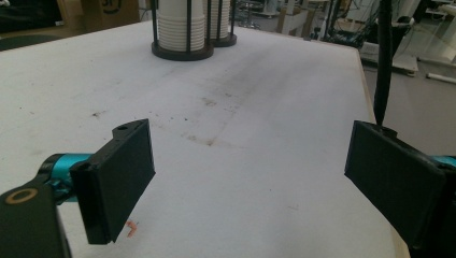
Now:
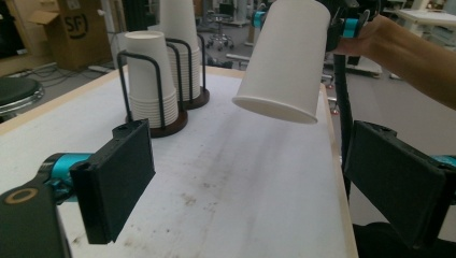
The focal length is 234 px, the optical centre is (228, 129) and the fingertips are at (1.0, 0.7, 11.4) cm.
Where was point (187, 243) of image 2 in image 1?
[205, 129]
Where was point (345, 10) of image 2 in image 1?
out of view
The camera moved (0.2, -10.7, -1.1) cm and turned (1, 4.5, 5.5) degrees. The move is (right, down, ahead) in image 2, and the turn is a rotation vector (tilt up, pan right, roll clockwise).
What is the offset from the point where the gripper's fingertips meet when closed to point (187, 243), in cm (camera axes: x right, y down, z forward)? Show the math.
In image 1: (205, 129)
Lens distortion: small
With the camera's turn undone = (205, 129) rotated by (-1, -4.5, -5.5) degrees = (187, 136)
Disparity in y = 136 − 243 = -107 px
Pixels from centre = 136 − 129 = 7 px
Depth = (focal length × move down − pixels from centre × move ahead) / disparity = (234 × (-10.7) − 7 × (-1.1)) / (-107) = (-2503.8 − (-7.7)) / (-107) = -2496.1 / (-107) = 23.3 cm
Right of the camera = (x − centre x) × depth / focal length = (187 − 228) × 23.3 / 234 = -4.1 cm
Down from the camera = (y − centre y) × depth / focal length = (243 − 129) × 23.3 / 234 = 11.4 cm
From the fingertips = (right, down, depth) − fingertips = (-4.1, 11.4, 23.3) − (1.0, 0.7, 11.4) = (-5.1, 10.7, 11.9) cm
Is that point where the fingertips would close? no
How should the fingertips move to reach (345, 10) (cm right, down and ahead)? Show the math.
In image 1: out of view, so can't triangulate
Depth ≈ 20.4 cm
Right of the camera ≈ 10.4 cm
Down from the camera ≈ -10.5 cm
From the fingertips = (right, down, depth) − fingertips = (10.4, -10.5, 20.4) − (1.0, 0.7, 11.4) = (9.4, -11.2, 9.0) cm
Is that point where the fingertips would close? no
